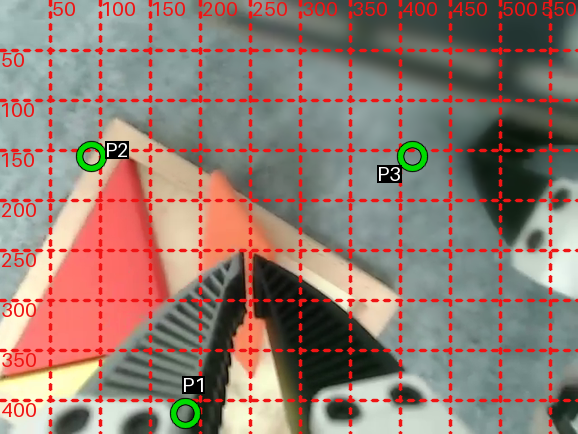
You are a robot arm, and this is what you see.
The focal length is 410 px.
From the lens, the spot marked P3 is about 14.6 centimetres away.
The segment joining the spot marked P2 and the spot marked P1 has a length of 10.3 centimetres.
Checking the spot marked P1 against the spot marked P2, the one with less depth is the spot marked P1.
